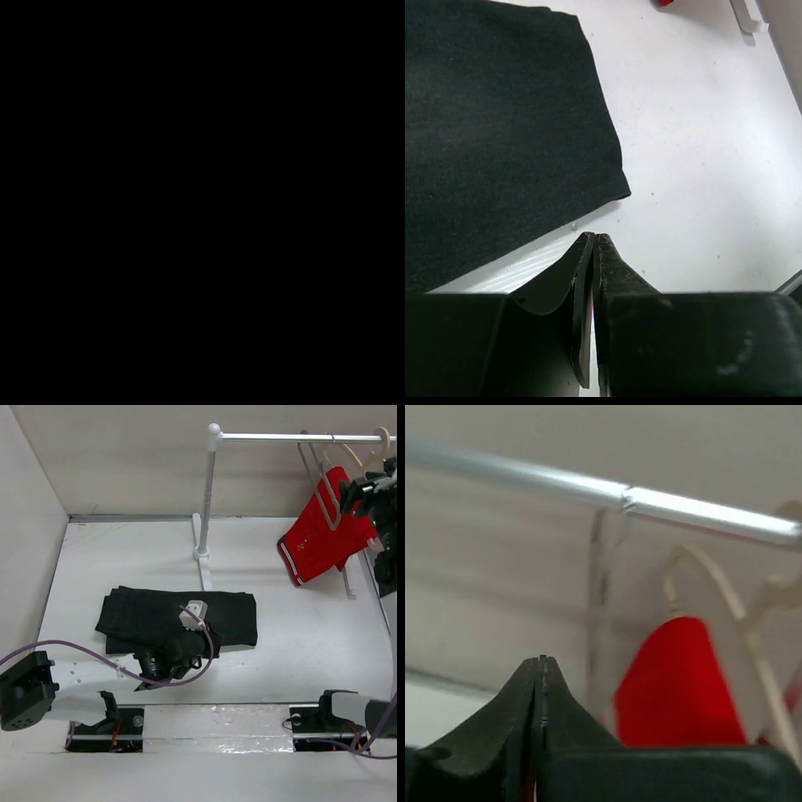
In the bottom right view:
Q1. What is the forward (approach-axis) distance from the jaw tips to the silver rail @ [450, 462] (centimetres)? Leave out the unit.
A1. 21.8

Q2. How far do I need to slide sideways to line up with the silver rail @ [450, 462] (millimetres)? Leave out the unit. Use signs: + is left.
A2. 72

